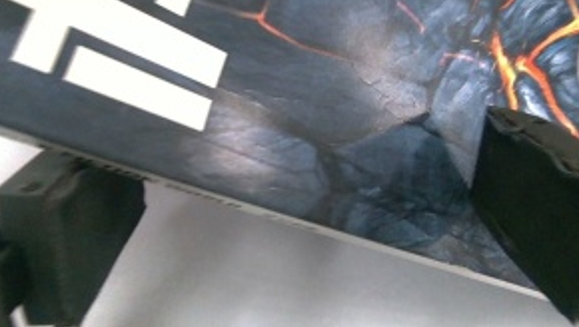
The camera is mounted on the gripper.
Question: Let me know the depth of pixel [52, 6].
Answer: 6.3 cm.

Question: Ranking pixel [140, 302] and pixel [342, 114] by distance from the camera, which comes out farther?
Answer: Pixel [140, 302].

Question: Find the depth of pixel [424, 34].
Answer: 9.8 cm.

